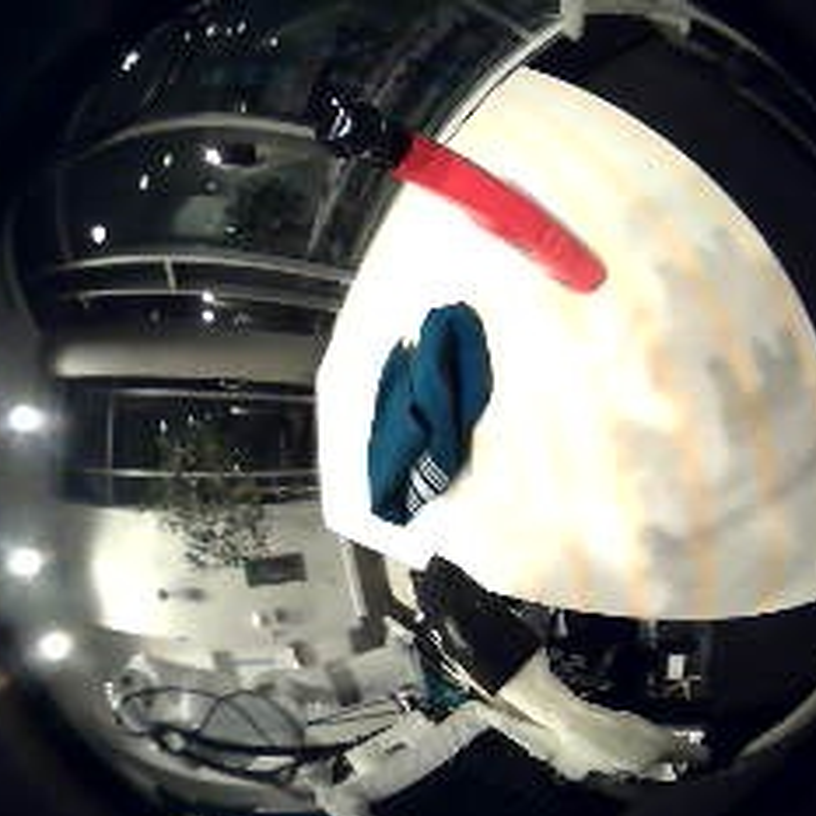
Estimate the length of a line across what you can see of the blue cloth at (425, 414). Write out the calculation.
Actual span ≈ 32.3 cm
Edge pixels: (390, 521), (462, 305)
Span in the image = √((462 - 390)² + (521 - 305)²) = 228 px
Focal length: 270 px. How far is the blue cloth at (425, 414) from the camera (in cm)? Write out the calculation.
Depth = focal length · actual span / span in the image = 270 · 32.3 / 228 = 38.2 cm
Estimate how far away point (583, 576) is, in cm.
23.5
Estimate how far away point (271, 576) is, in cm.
244.7
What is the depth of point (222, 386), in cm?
277.8
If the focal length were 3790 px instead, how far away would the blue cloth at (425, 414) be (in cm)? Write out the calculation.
Depth = focal length · actual span / span in the image = 3790 · 32.3 / 228 = 536.9 cm
